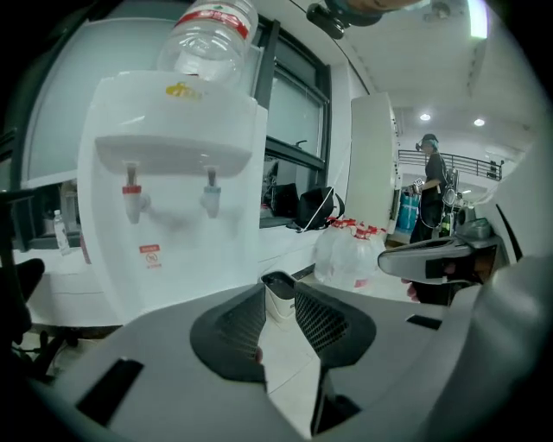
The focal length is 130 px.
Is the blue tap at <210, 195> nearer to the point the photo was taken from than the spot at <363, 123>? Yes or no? yes
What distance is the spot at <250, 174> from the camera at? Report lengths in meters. 0.216
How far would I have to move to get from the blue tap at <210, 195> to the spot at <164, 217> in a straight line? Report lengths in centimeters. 8.8
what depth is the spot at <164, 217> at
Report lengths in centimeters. 16.8
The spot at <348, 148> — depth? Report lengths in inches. 44.5
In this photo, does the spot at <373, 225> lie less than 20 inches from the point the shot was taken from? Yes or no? no
